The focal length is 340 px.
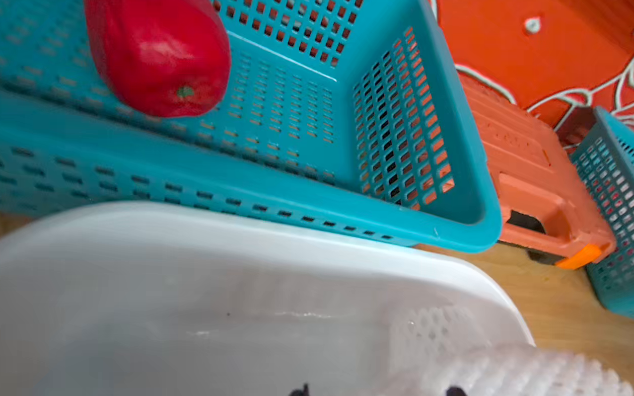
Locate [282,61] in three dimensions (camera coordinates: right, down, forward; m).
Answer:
(-0.028, -0.118, 0.328)

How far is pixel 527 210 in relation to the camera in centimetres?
31.1

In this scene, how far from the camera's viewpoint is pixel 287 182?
124 mm

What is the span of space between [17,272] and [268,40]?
0.252m

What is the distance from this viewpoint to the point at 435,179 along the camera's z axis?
19.7cm

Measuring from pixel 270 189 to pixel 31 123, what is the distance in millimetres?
62

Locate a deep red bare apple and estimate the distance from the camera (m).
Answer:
[155,41], 0.193 m

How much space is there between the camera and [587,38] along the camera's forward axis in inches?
13.61

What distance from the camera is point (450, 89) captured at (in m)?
0.214

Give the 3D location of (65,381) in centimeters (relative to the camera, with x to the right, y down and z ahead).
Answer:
(-9.9, 7.0, 15.5)

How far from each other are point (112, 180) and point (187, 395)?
0.316ft

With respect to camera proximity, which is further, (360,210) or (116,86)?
(116,86)

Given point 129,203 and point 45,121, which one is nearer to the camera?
point 45,121

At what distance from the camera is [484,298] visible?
7.40 inches

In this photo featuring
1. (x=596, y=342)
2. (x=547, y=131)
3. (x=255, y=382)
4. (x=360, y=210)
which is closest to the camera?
(x=360, y=210)

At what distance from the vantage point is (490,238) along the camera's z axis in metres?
0.150

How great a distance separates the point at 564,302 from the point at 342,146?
0.907ft

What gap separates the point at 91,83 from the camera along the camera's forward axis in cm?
23.6
